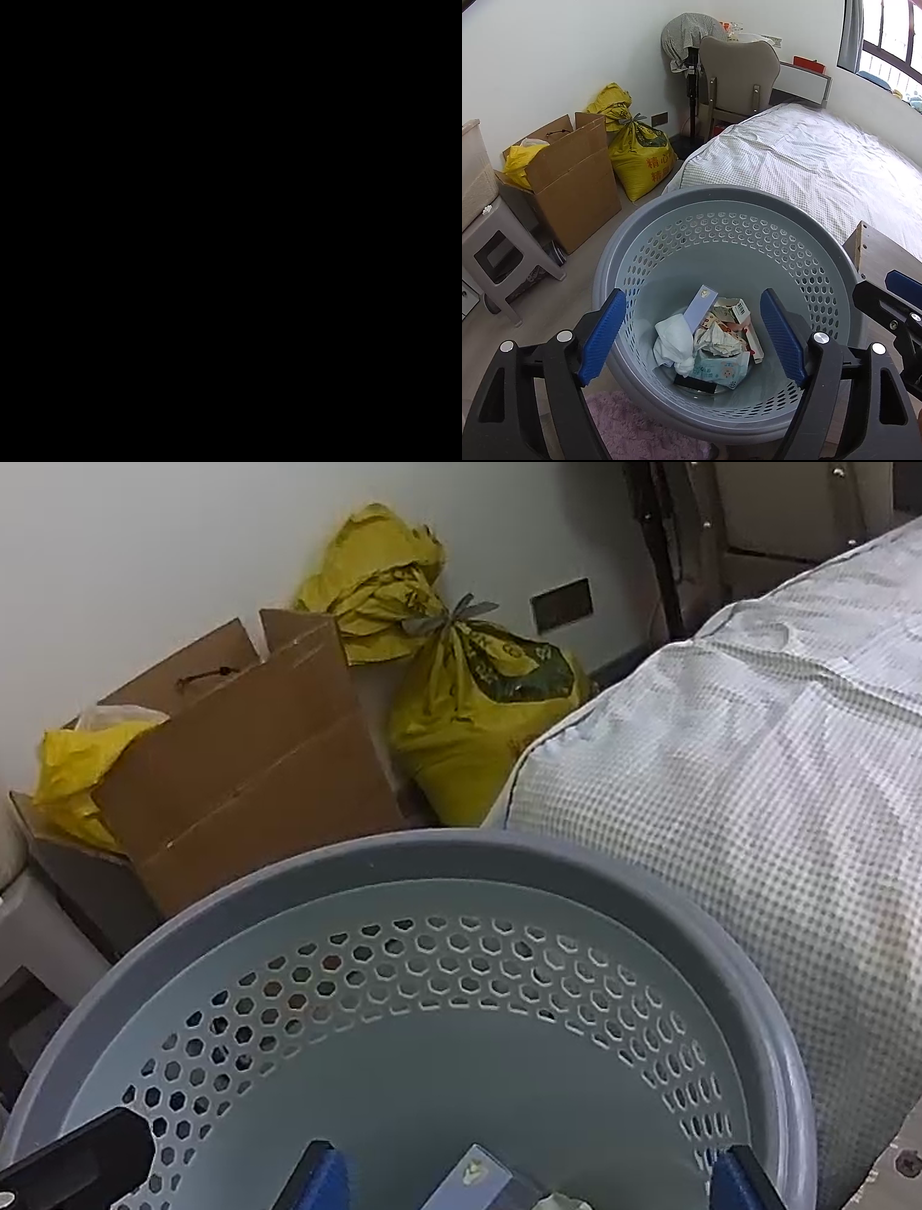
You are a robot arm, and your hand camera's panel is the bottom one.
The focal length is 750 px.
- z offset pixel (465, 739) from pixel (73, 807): 17.2 inches
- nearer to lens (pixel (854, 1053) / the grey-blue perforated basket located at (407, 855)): the grey-blue perforated basket located at (407, 855)
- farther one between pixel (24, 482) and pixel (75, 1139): pixel (24, 482)
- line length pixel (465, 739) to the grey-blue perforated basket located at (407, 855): 38.5 inches
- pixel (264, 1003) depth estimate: 12.3 inches
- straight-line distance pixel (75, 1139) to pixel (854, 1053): 14.0 inches
